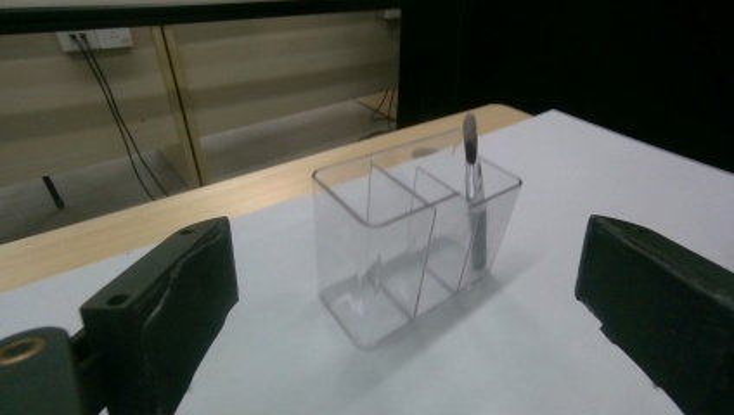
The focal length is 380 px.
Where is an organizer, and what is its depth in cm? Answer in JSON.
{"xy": [409, 239], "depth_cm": 19.7}
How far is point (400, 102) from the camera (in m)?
1.44
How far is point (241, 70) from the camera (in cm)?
135.7
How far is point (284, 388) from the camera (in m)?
0.21
